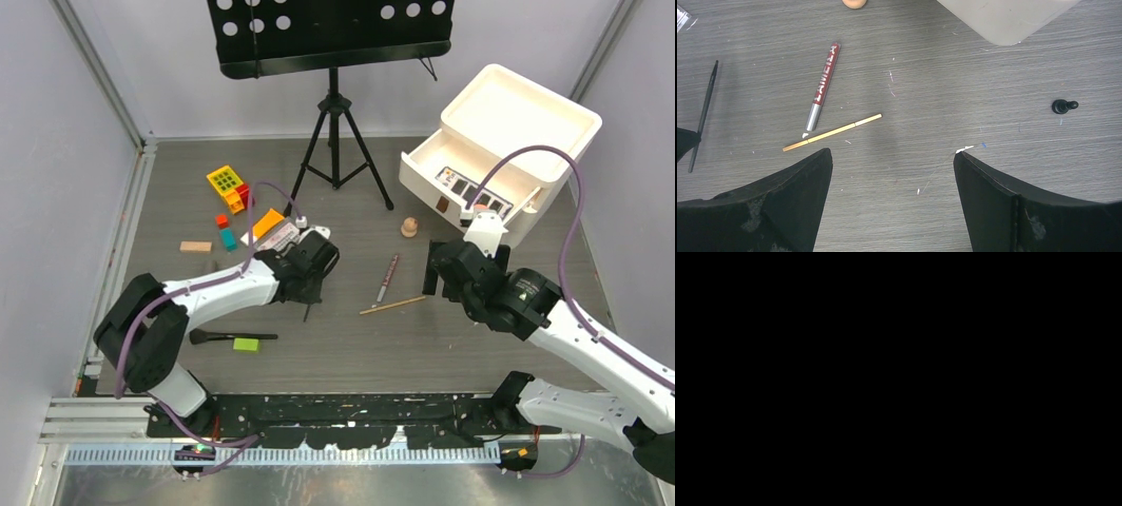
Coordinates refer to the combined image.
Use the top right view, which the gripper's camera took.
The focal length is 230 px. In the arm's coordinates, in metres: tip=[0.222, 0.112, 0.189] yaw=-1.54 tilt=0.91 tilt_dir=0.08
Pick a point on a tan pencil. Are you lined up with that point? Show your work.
Tan pencil: pixel (831, 132)
Where the gripper would land, going straight down: (902, 146)
Offset right in the image ≈ -0.101 m
Offset up in the image ≈ 0.019 m
Image right, in the arm's axes = (cos(yaw), sin(yaw)) = (cos(-1.54), sin(-1.54)) = (0.031, -1.000)
Image up, in the arm's axes = (-sin(yaw), cos(yaw)) = (1.000, 0.031)
Move = offset right · image right + offset up · image up = -0.101 · (0.031, -1.000) + 0.019 · (1.000, 0.031) = (0.016, 0.102) m
Target = tip + move = (0.222, 0.112) + (0.016, 0.102) = (0.238, 0.214) m
Distance to move = √(0.016² + 0.102²) = 0.103 m
Lined up (within 0.02 m)? 0.103 ≥ 0.02, so no
